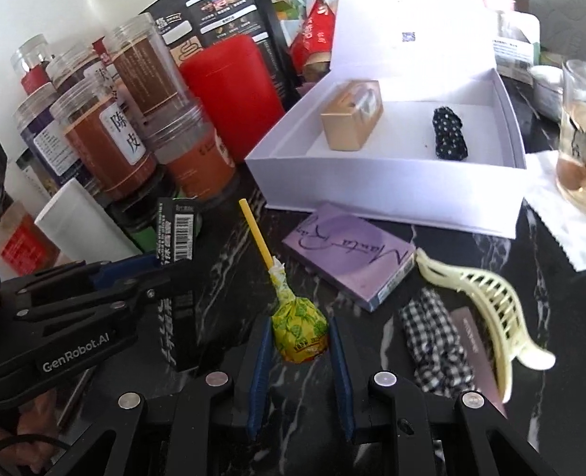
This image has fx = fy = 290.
From where the picture was taken, the point at (329, 454) is about 126 mm away.
Weighing the point at (376, 423) against the point at (545, 246) for camera distance, the nearer is the point at (376, 423).
From where the picture was taken, the point at (548, 270) is about 142 mm away.
Between the point at (354, 8) and the point at (523, 402), the more distant from the lens is the point at (354, 8).
Going straight from the point at (545, 246) to the point at (356, 16) covers 389 mm.
As the crow flies, the point at (523, 402) to the point at (376, 423) is 119 mm.
